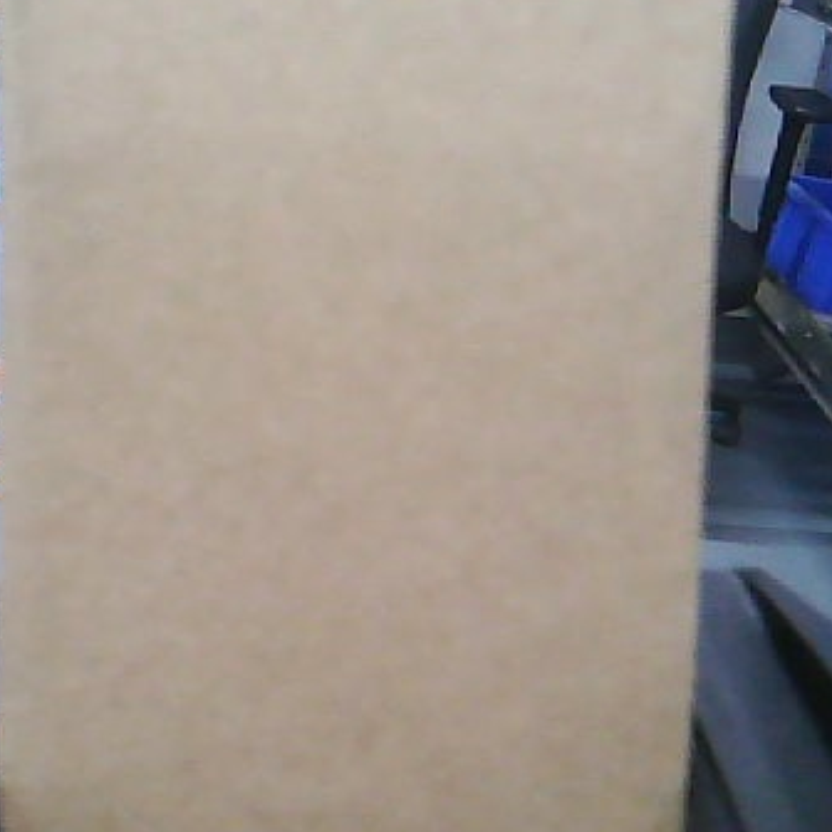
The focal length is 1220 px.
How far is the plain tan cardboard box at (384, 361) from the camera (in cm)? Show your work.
True span ≈ 4.4 cm
Endpoints: (6, 361), (706, 361)
Apparent span = 706 - 6 = 700 px
Distance = focal length × true span / apparent span = 1220 × 4.4 / 700 = 7.7 cm
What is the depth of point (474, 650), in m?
0.079
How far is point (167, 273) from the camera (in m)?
0.077
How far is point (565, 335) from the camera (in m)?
0.078
